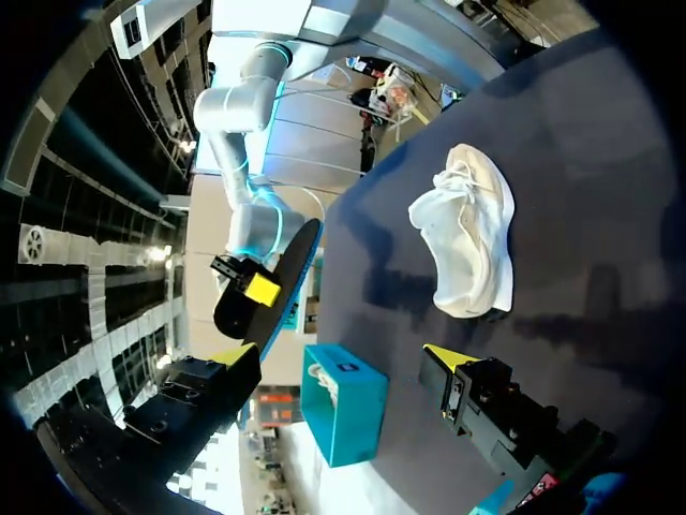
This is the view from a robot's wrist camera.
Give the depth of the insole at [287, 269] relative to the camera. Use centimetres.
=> 21.7 centimetres
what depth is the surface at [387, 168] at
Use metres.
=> 0.650 metres
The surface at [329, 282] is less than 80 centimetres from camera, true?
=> no
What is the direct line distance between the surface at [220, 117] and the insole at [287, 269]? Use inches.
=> 16.5 inches
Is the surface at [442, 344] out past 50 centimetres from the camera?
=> no
